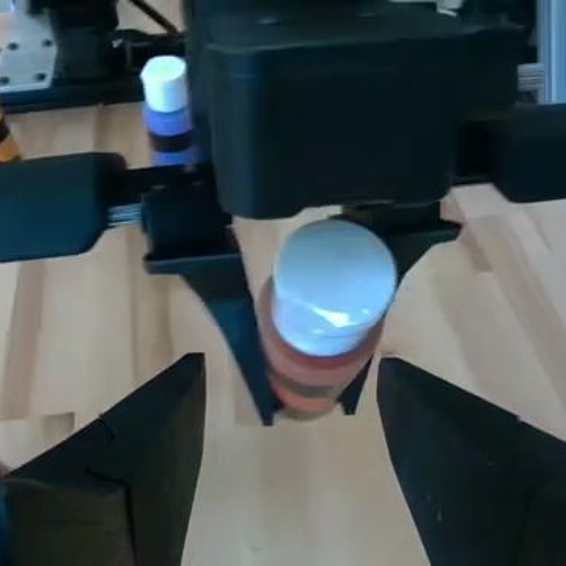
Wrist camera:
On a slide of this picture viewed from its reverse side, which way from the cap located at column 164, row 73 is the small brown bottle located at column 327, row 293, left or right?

Left

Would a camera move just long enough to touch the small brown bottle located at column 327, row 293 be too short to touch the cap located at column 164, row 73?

Yes

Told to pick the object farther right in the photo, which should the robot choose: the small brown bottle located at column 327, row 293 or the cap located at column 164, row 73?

The small brown bottle

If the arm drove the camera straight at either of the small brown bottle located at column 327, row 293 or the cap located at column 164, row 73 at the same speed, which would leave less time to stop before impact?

The small brown bottle

